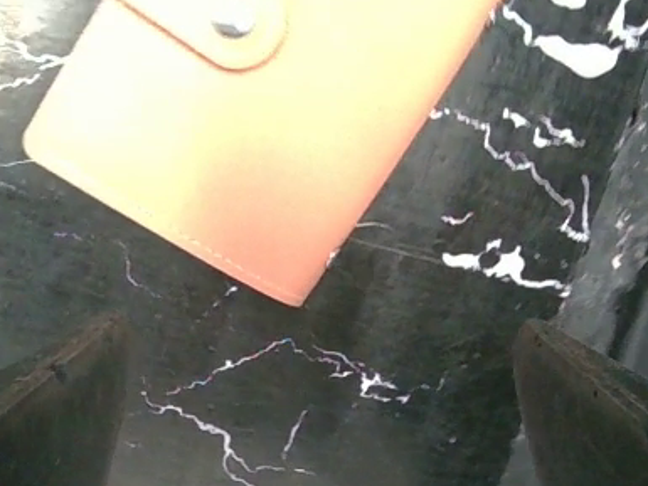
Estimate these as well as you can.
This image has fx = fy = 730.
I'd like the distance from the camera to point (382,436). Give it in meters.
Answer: 0.220 m
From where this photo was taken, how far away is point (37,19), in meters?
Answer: 0.171 m
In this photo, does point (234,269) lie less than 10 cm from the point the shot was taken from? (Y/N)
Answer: N
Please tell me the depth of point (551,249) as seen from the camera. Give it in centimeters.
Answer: 21.9 cm
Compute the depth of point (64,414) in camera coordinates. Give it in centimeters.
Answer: 11.3 cm
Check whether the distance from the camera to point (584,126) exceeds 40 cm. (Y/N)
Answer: N
